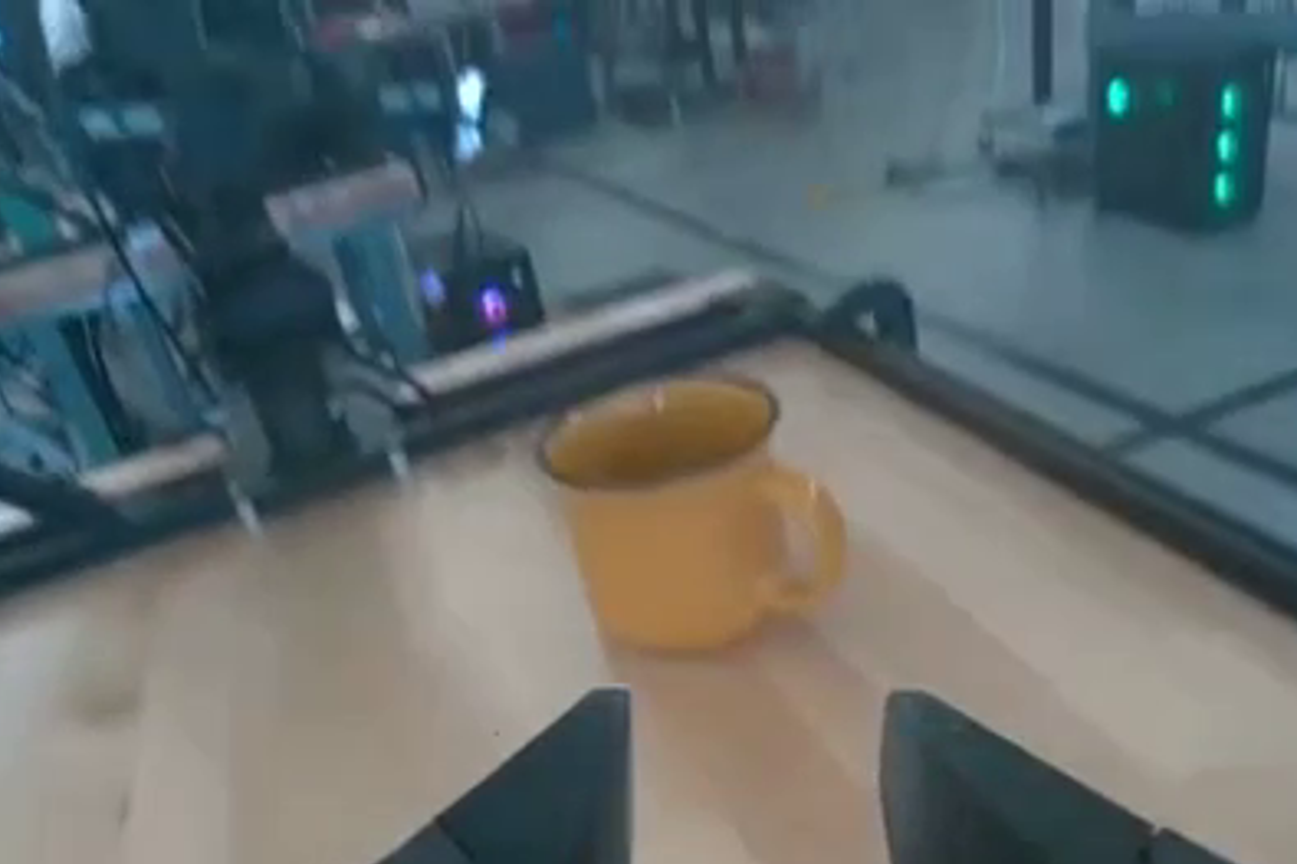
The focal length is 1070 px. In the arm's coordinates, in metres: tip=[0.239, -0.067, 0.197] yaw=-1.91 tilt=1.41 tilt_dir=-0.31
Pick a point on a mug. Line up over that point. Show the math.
Mug: at (681, 494)
Going straight down, the gripper lands: below the picture
Offset right in the picture ≈ -0.023 m
Offset up in the picture ≈ 0.314 m
Picture right, in the arm's axes = (cos(yaw), sin(yaw)) = (cos(-1.91), sin(-1.91)) = (-0.333, -0.943)
Picture up, in the arm's axes = (-sin(yaw), cos(yaw)) = (0.943, -0.333)
Move = offset right · picture right + offset up · picture up = -0.023 · (-0.333, -0.943) + 0.314 · (0.943, -0.333) = (0.304, -0.083) m
Goal = tip + move = (0.239, -0.067) + (0.304, -0.083) = (0.543, -0.150) m
Distance to move = √(0.304² + (-0.083)²) = 0.315 m
Lined up already (within 0.02 m)? 0.315 ≥ 0.02, so no
